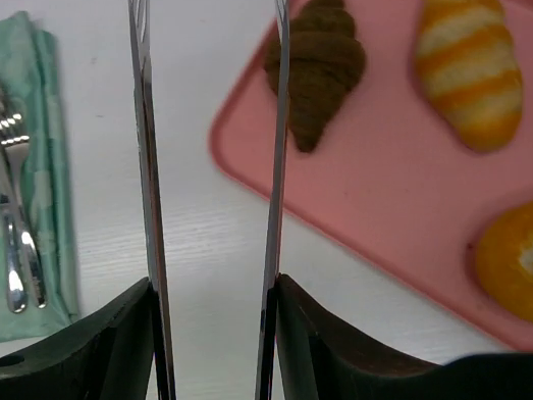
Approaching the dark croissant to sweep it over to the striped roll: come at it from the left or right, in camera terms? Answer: left
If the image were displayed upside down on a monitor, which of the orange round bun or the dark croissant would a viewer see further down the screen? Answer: the dark croissant
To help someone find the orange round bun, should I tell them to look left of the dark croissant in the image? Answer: no
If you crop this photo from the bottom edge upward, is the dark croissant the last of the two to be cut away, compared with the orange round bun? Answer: yes
